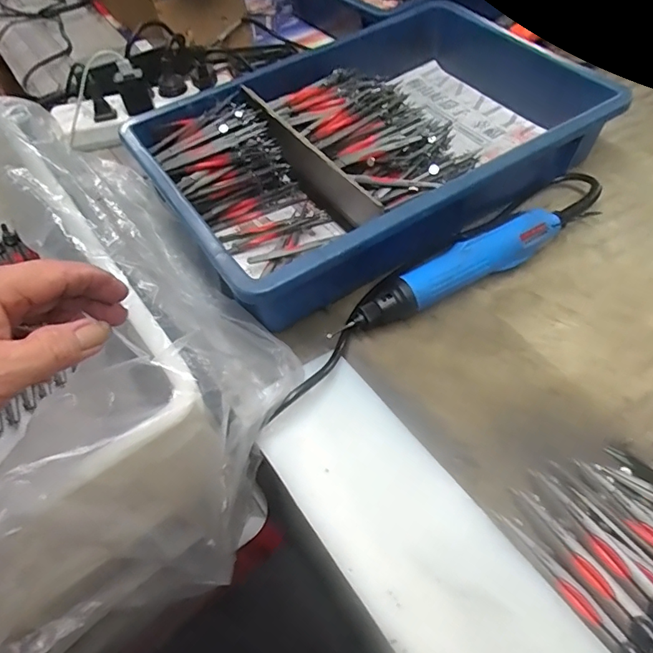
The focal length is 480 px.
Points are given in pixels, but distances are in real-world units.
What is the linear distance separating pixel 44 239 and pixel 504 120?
0.502 meters

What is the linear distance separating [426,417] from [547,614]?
0.139 meters

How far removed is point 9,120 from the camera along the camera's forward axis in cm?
46.1

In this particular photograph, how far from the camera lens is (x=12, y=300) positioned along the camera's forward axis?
22.5 cm

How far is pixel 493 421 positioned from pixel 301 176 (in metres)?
0.321

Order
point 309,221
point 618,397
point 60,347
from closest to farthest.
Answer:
1. point 60,347
2. point 618,397
3. point 309,221

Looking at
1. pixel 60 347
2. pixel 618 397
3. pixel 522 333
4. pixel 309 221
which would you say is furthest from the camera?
pixel 309 221

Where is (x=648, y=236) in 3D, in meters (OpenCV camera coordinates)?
(0.306, -0.085, 0.452)

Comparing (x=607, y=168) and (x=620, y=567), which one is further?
(x=607, y=168)

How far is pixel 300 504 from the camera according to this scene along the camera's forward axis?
0.321 m

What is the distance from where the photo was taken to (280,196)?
51.1 centimetres

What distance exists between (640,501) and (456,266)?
0.212 m

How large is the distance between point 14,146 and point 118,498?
0.324 m

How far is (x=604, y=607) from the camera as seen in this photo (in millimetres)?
268

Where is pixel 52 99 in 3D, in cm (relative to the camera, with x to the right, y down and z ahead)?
(-35.6, -29.6, 64.1)

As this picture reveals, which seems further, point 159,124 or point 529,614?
point 159,124

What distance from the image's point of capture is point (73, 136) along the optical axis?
0.570 m

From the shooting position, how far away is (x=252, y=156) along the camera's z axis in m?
0.481

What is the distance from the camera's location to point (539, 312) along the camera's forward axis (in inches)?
16.23

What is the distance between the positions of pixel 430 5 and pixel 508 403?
0.510 meters

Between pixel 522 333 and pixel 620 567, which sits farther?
pixel 522 333

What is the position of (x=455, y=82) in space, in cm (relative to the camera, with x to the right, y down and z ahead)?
(16.8, -31.7, 62.5)

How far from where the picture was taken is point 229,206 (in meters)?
0.495
